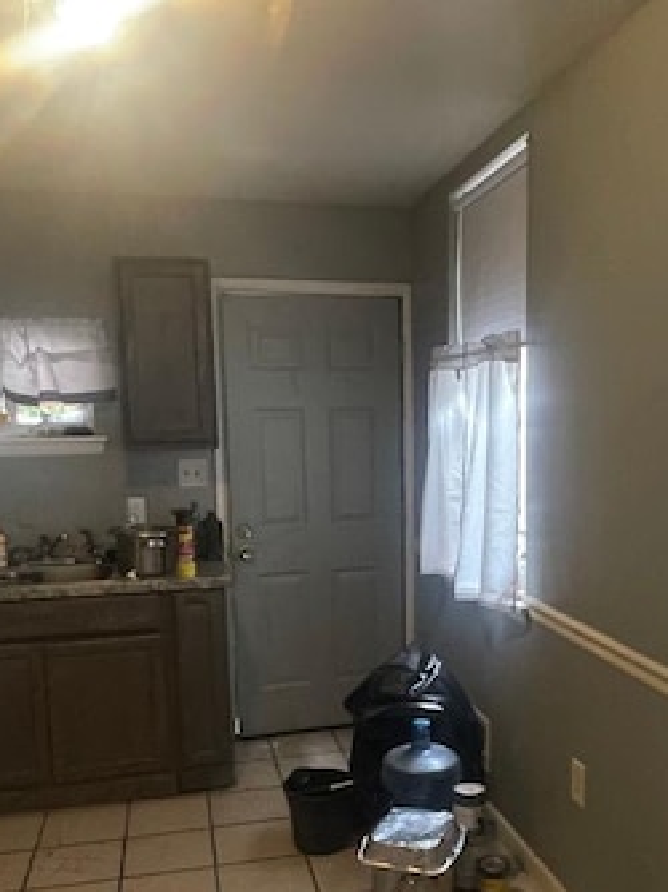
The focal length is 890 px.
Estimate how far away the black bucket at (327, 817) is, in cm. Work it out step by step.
Edges: (321, 766), (321, 857)
Real size: about 31.2 cm
Size in the image = 857 - 766 = 91 px
Distance = focal length * real size / size in the image = 890 * 31.2 / 91 = 305.1 cm
